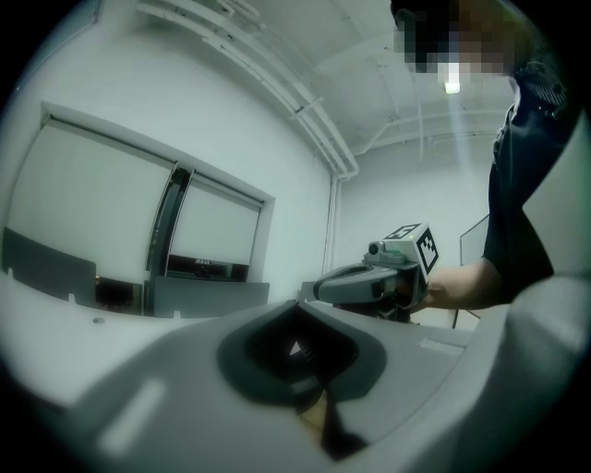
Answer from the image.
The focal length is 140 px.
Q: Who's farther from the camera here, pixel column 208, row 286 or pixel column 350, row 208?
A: Pixel column 350, row 208 lies farther out.
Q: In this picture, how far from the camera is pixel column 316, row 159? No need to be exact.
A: The depth is 7 feet.
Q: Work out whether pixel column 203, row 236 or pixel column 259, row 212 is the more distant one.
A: pixel column 259, row 212
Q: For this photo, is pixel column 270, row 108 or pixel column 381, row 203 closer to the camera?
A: Pixel column 270, row 108, I think.
